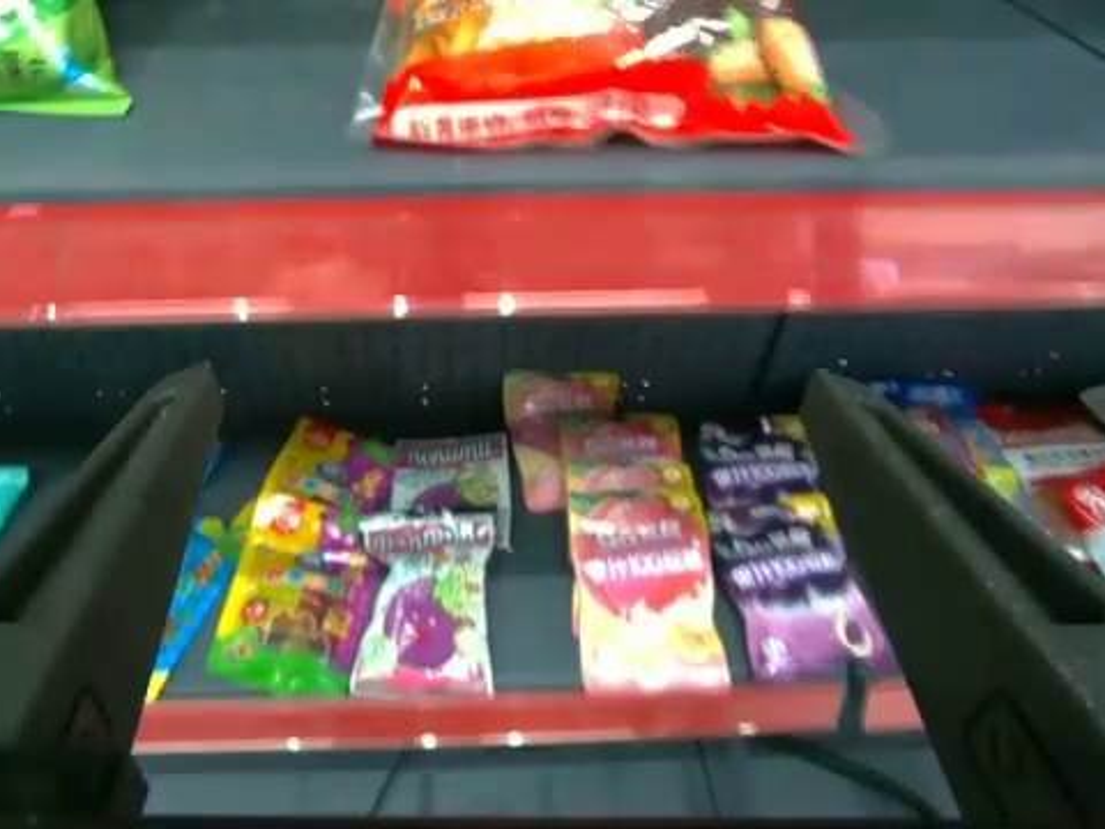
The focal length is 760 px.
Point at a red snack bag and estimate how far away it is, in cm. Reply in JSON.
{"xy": [509, 77], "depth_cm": 27.6}
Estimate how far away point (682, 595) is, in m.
0.598
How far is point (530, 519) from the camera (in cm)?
66.8
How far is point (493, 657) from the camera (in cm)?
58.5
